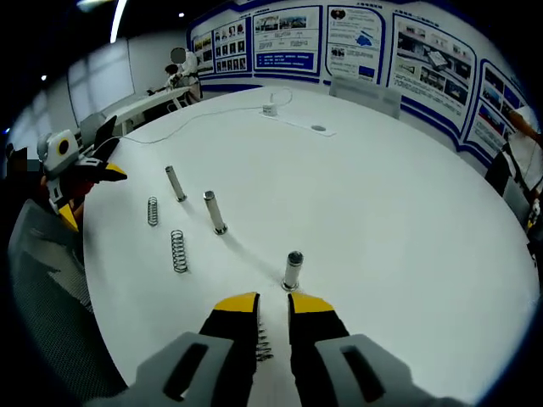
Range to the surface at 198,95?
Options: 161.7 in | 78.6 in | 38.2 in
78.6 in
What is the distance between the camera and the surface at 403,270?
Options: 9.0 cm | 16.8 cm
16.8 cm
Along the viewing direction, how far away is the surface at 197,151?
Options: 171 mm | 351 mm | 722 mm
351 mm
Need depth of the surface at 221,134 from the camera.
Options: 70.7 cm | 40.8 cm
40.8 cm
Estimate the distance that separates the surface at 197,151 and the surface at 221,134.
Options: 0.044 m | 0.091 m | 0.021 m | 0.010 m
0.091 m
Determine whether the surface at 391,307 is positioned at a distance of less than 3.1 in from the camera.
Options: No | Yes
No
